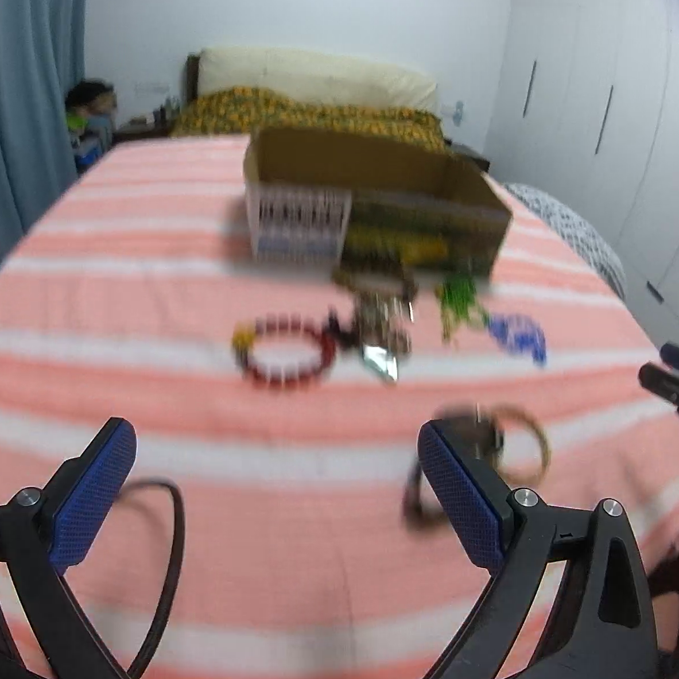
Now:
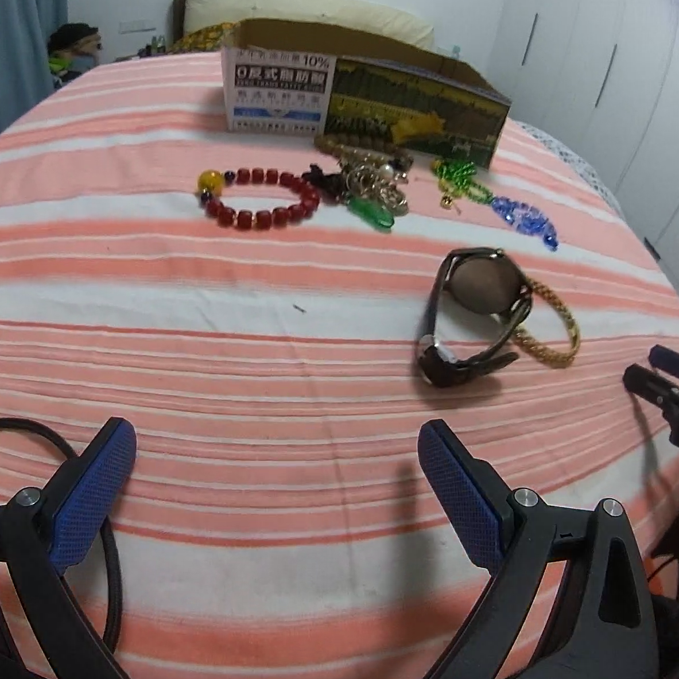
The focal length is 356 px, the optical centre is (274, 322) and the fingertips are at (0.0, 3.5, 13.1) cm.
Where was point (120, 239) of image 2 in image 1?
[169, 393]
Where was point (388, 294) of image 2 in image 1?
[392, 442]
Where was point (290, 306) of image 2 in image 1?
[312, 462]
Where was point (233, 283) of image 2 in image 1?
[267, 441]
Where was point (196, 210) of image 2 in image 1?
[233, 368]
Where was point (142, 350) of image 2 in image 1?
[195, 493]
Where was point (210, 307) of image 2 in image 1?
[251, 464]
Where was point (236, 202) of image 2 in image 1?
[266, 356]
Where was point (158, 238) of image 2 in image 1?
[203, 395]
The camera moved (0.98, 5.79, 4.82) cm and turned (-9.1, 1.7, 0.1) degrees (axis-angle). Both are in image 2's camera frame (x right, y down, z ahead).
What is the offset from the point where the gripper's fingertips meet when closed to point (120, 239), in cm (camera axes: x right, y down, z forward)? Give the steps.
Same point in image 1: (169, 393)
Lens distortion: too large to triangulate
Estimated depth ≈ 18.0 cm
Right of the camera ≈ -8.5 cm
Down from the camera ≈ -4.6 cm
From the fingertips = (right, down, depth) − fingertips = (-8.5, -4.6, 18.0) − (0.0, 3.5, 13.1) = (-8.5, -8.1, 4.9) cm
Between the fingers? no
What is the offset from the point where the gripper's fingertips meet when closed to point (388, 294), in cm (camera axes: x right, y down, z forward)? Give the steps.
Same point in image 1: (392, 442)
Lens distortion: too large to triangulate
Estimated depth ≈ 17.1 cm
Right of the camera ≈ 5.7 cm
Down from the camera ≈ -1.4 cm
From the fingertips = (right, down, depth) − fingertips = (5.7, -1.4, 17.1) − (0.0, 3.5, 13.1) = (5.7, -4.9, 4.0) cm
Between the fingers? no
